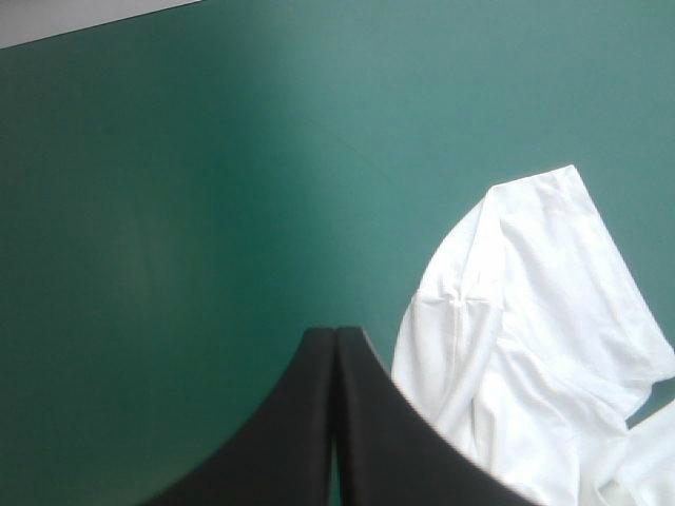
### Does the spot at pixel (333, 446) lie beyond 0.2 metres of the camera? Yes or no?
no

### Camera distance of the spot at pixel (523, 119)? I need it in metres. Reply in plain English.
Looks like 0.487 metres.

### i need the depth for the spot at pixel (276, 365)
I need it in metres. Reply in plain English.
Roughly 0.406 metres.

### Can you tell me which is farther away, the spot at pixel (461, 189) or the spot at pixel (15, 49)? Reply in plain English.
The spot at pixel (15, 49) is the more distant one.

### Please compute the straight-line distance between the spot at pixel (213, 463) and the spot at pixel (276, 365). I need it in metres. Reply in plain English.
The distance is about 0.348 metres.

